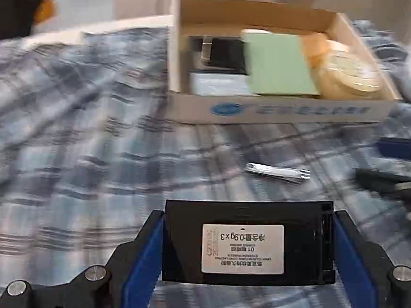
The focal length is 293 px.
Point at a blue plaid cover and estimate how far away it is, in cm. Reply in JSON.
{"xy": [57, 122], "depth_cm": 23.9}
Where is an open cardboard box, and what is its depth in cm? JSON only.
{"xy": [277, 108], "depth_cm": 27.2}
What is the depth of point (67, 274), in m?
0.155
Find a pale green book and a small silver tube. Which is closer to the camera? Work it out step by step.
Pale green book: pixel (281, 64), depth ~ 31.0 cm
Small silver tube: pixel (277, 172), depth ~ 24.7 cm
Depths: 24.7 < 31.0
Closer: small silver tube
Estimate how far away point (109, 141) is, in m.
0.233
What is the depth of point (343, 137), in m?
0.300
